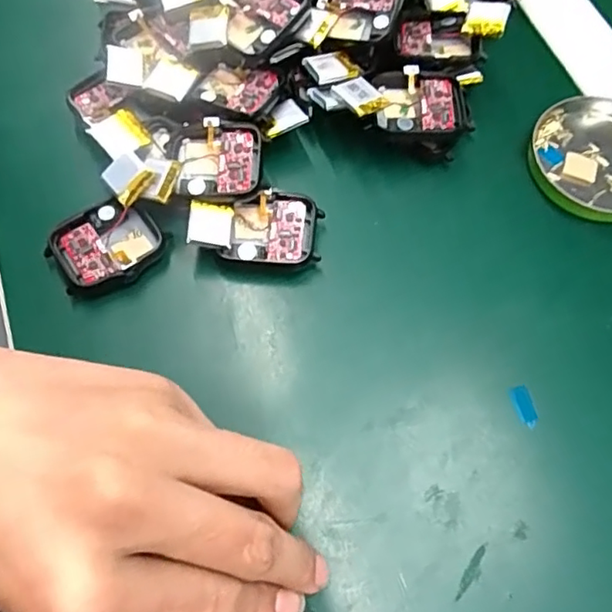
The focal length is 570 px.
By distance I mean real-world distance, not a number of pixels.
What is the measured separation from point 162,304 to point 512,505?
0.163 metres

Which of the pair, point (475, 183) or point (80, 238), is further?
point (475, 183)

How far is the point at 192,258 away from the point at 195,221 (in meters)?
0.022

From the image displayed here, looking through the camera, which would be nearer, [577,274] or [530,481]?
[530,481]

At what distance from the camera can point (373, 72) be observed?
0.898 feet

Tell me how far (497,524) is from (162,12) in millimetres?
274

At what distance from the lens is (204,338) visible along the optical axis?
240mm

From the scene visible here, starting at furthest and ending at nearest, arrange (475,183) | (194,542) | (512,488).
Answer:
(475,183) > (512,488) > (194,542)

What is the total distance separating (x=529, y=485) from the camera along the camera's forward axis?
0.717ft

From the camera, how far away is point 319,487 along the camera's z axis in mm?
216

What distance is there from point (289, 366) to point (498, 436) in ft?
0.288

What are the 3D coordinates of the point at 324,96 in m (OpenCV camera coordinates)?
(0.008, -0.095, 0.262)

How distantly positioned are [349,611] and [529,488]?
82 mm

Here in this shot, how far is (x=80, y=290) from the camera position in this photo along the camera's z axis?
239 mm

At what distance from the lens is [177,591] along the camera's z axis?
5.57 inches

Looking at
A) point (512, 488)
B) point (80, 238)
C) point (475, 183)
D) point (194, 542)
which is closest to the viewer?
point (194, 542)

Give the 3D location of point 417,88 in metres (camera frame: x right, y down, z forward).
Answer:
(0.053, -0.103, 0.274)

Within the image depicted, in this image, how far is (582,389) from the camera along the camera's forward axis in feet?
0.773

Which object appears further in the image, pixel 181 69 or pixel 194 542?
pixel 181 69

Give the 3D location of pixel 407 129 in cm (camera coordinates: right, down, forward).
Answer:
(4.6, -8.0, 26.2)

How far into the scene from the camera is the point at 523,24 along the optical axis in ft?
1.034

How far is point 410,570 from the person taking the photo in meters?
0.205
